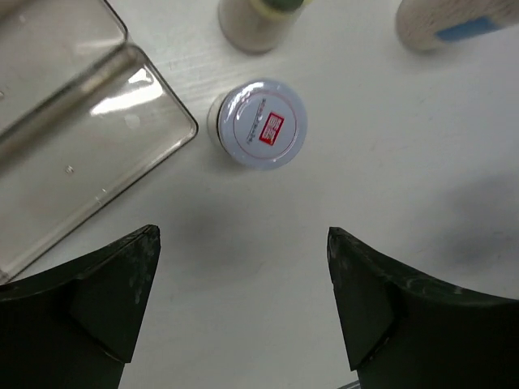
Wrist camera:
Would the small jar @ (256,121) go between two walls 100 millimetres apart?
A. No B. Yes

B.

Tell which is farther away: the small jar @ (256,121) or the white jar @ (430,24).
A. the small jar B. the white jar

B.

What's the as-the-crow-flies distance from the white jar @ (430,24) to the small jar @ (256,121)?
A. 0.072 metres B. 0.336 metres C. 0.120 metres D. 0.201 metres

D.

